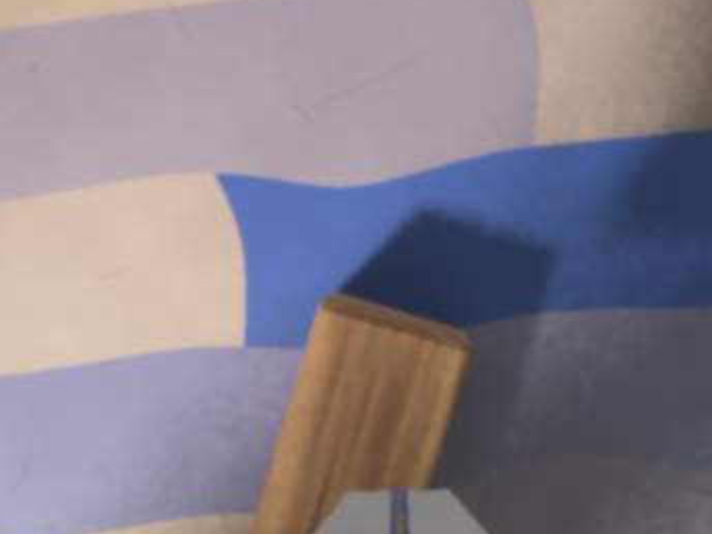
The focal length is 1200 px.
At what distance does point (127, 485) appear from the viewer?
0.898 ft

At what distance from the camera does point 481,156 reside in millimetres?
267

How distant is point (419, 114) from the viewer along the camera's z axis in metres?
0.267

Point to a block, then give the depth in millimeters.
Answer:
(350, 431), 230 millimeters

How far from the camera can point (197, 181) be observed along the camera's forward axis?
27.0 centimetres

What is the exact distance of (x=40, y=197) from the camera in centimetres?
27.3

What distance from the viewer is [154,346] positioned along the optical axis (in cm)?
27.2

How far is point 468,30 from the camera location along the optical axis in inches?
10.47
